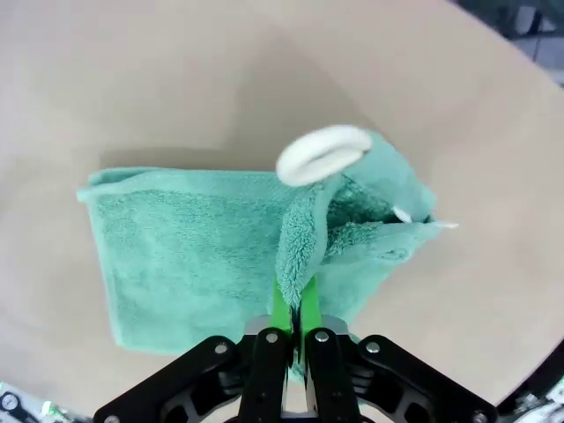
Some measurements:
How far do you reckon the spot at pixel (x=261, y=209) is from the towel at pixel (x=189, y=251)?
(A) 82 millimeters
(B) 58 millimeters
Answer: B
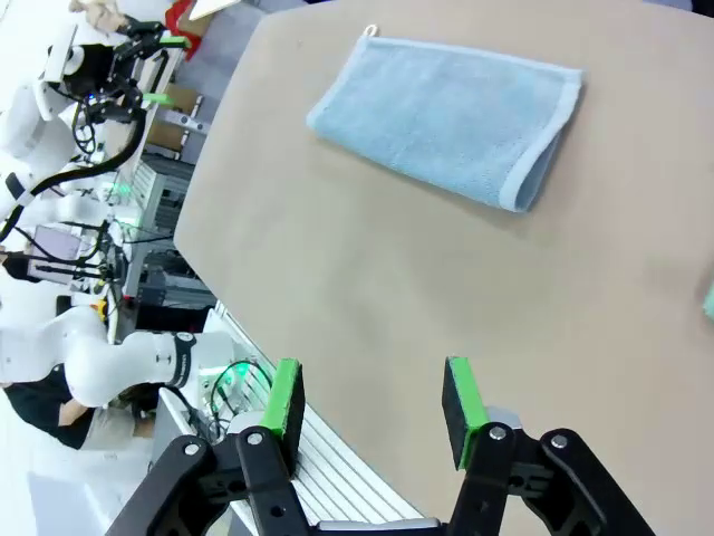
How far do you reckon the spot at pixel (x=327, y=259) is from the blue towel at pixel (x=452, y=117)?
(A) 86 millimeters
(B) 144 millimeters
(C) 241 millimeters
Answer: C
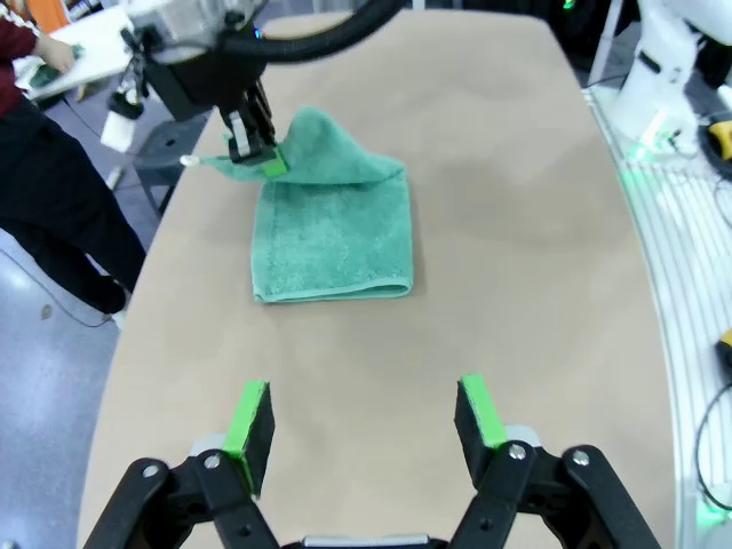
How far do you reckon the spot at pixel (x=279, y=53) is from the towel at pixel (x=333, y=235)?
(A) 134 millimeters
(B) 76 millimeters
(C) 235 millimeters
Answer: C
